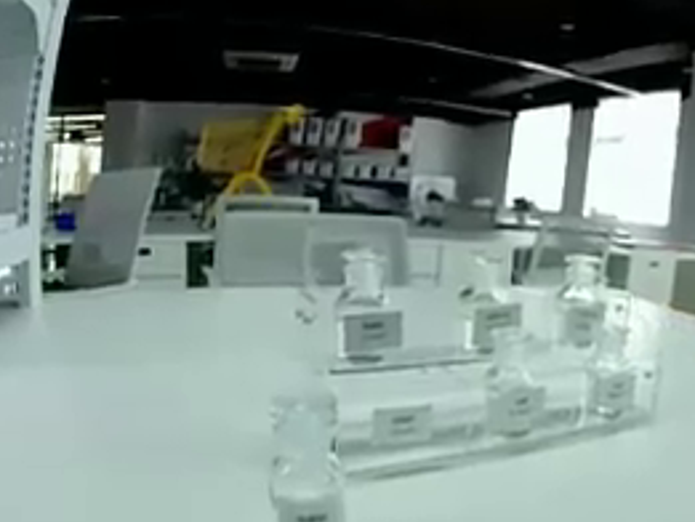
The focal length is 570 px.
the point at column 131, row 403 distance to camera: 1.7 ft
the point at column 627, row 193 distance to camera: 15.9 ft
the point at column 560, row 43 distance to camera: 15.4 ft
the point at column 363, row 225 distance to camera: 4.3 ft
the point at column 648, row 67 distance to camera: 15.0 ft
